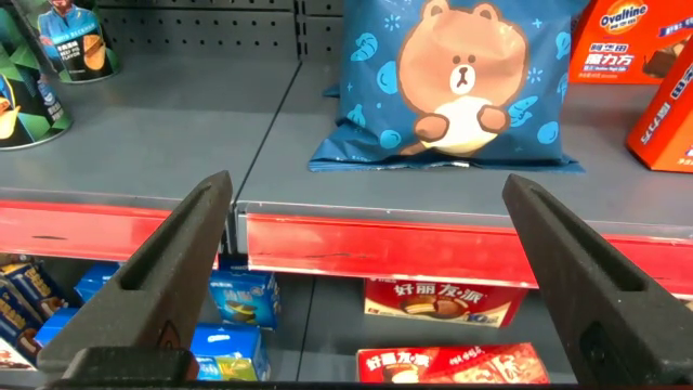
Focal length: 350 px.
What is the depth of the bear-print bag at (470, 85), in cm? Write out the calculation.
Actual size ≈ 16.5 cm
Opposite edges: (339, 85), (566, 85)
Apparent size = 566 − 339 = 227 px
Depth = focal length × actual size / apparent size = 350 × 16.5 / 227 = 25.4 cm
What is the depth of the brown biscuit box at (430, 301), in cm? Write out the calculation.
Actual size ≈ 26.7 cm
Opposite edges: (365, 297), (517, 308)
Apparent size = √((517 − 365)² + (308 − 297)²) = 152 px
Depth = focal length × actual size / apparent size = 350 × 26.7 / 152 = 61.5 cm
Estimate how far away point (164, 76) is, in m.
0.43
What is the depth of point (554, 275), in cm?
9.2
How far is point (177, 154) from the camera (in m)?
0.30
